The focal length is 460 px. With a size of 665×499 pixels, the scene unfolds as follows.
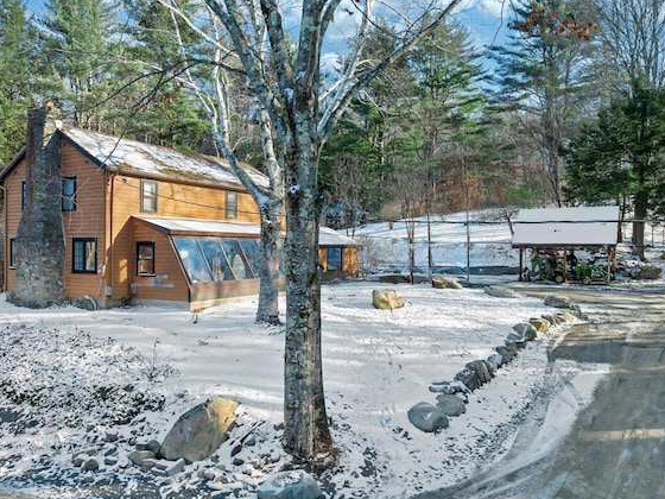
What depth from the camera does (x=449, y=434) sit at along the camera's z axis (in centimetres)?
526

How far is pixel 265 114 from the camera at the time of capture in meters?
9.89

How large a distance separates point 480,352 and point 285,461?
14.8 ft

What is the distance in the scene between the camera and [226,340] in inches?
318

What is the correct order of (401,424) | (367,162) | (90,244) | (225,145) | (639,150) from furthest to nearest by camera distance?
1. (367,162)
2. (639,150)
3. (90,244)
4. (225,145)
5. (401,424)

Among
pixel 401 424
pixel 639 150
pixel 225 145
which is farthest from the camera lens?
pixel 639 150

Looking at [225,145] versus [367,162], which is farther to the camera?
[367,162]

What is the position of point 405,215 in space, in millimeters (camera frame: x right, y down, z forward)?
(4010, -1849, 25335)

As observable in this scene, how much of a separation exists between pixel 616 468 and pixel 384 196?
27716mm

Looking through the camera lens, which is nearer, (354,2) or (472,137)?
(354,2)

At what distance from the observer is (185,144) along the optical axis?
28.7m

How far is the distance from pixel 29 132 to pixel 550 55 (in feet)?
83.8

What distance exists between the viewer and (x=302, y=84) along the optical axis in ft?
14.4

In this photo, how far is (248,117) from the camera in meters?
18.5

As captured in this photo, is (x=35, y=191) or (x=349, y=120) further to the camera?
(x=349, y=120)

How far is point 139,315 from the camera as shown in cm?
1137

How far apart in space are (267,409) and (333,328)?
359 cm

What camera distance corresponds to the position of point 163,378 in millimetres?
6494

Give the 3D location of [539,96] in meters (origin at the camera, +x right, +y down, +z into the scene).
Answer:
(11.99, -8.82, 26.78)

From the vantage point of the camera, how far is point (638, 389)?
21.7ft

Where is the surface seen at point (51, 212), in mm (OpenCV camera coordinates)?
(-8667, -1149, 14370)

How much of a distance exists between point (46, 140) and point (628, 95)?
25.6 meters

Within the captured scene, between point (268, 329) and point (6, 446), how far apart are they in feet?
14.2
